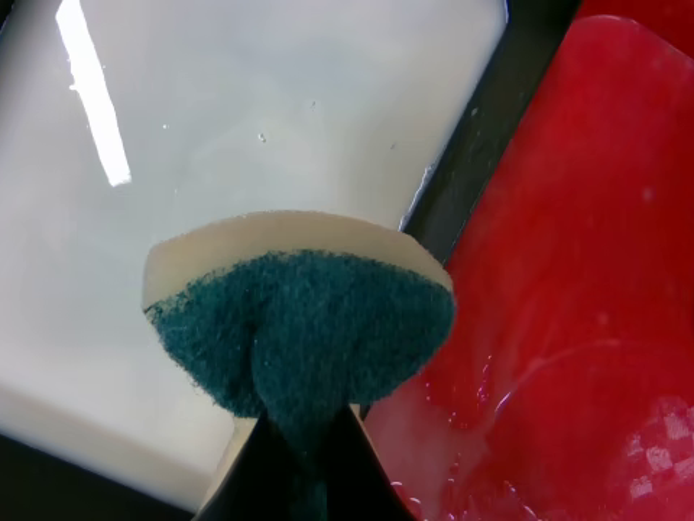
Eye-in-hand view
more remote of the point at (421, 304) and the point at (143, 462): The point at (143, 462)
more remote of the point at (339, 352) and the point at (563, 359): The point at (563, 359)
more remote of the point at (511, 320) and the point at (230, 346): The point at (511, 320)
the point at (431, 413) depth: 21 cm
Euclidean the point at (563, 359)–the point at (339, 352): 17 cm
Euclidean the point at (421, 304)–the point at (143, 462): 16 cm
